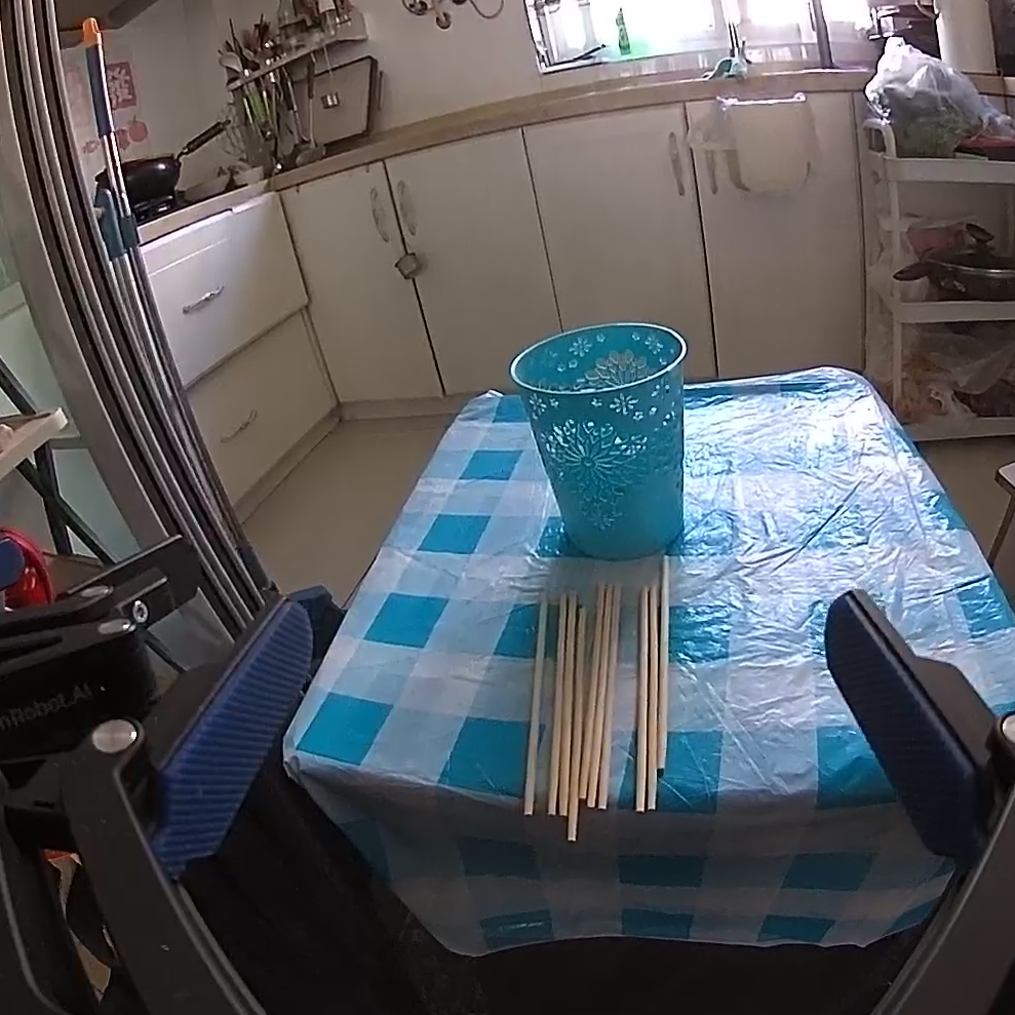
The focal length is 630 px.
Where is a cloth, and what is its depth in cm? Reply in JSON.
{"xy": [776, 833], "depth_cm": 29.7}
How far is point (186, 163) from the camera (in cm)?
176.0
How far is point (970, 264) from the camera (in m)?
1.031
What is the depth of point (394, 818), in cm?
34.5
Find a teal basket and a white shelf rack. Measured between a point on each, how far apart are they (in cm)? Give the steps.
Teal basket: pixel (622, 467), depth: about 45.2 cm
White shelf rack: pixel (890, 176), depth: about 97.3 cm
Offset in the image plane: about 72.6 cm
Depth offset = 97.3 - 45.2 = 52.1 cm
Straight-line distance = sqrt(offset in the image plane^2 + depth offset^2) = sqrt(72.6^2 + 52.1^2) = 89.4 cm
